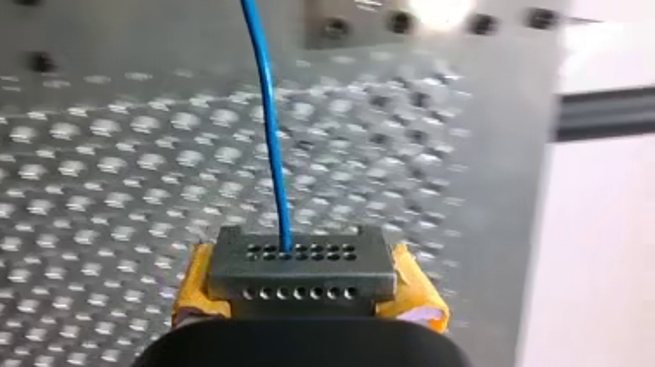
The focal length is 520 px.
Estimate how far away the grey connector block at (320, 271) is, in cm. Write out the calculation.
True size ≈ 4.0 cm
Endpoints: (208, 271), (394, 271)
Size in pixels = 394 − 208 = 186 px
Depth = focal length × true size / size in pixels = 520 × 4.0 / 186 = 11.2 cm
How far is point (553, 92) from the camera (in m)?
0.269
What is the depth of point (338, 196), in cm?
28.5
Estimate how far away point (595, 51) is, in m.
0.294
